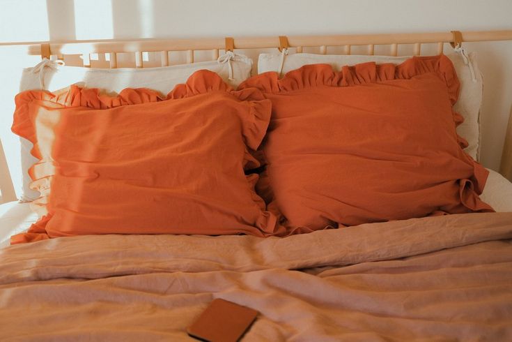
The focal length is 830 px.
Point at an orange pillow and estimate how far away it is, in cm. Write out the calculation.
Location: (145, 160)
Endpoints: (32, 167), (258, 162)
Apparent size = √((258 − 32)² + (167 − 162)²) = 226 px
Physical size ≈ 60.4 cm
Depth = focal length × physical size ÷ apparent size = 830 × 60.4 ÷ 226 = 221.8 cm
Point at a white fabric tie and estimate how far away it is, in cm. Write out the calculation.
Location: (466, 61)
Endpoints: (458, 45), (476, 81)
Apparent size = √((476 − 458)² + (81 − 45)²) = 40 px
Physical size ≈ 12.3 cm
Depth = focal length × physical size ÷ apparent size = 830 × 12.3 ÷ 40 = 255.2 cm
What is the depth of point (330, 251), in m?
2.016
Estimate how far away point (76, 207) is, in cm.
216.3
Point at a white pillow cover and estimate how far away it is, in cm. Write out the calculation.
Location: (115, 86)
Endpoints: (21, 138), (249, 58)
Apparent size = √((249 − 21)² + (138 − 58)²) = 242 px
Physical size ≈ 70.1 cm
Depth = focal length × physical size ÷ apparent size = 830 × 70.1 ÷ 242 = 240.4 cm
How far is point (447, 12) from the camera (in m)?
2.655
